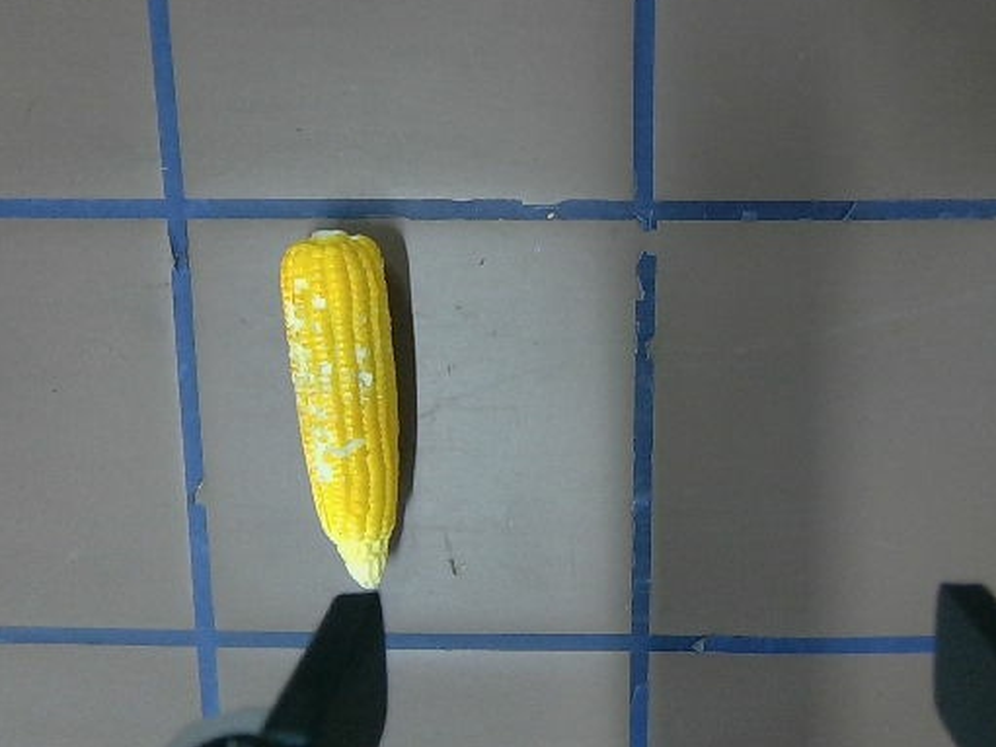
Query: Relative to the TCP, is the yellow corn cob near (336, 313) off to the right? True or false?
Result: False
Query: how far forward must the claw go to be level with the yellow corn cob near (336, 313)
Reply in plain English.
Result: 11.1 inches or so.
